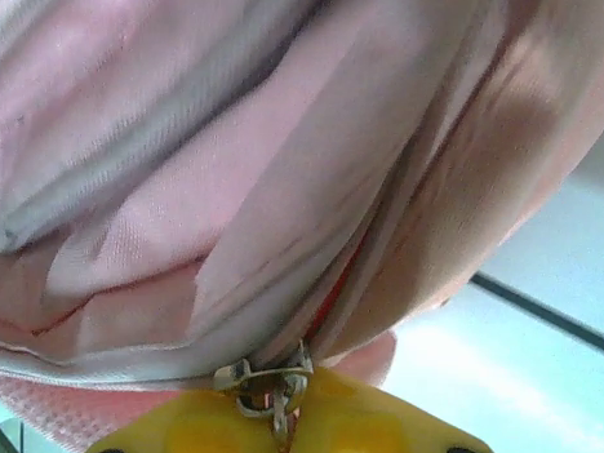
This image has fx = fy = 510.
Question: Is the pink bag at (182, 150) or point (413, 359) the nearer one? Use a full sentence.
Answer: Between the pink bag at (182, 150) and point (413, 359), the one more in the foreground is the pink bag at (182, 150).

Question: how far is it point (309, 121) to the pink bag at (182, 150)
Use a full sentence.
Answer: A string stretched from point (309, 121) to the pink bag at (182, 150) would measure 3.6 centimetres.

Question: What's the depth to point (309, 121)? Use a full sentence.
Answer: Point (309, 121) sits 9.6 centimetres from the camera.

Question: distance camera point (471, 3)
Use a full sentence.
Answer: The range from the camera to point (471, 3) is 8.5 centimetres.

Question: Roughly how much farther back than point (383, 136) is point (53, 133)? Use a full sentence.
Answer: In this image, point (53, 133) is behind point (383, 136) by roughly 4.4 centimetres.

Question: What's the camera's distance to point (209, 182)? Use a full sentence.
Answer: Point (209, 182) has a depth from the camera of 11.4 centimetres.

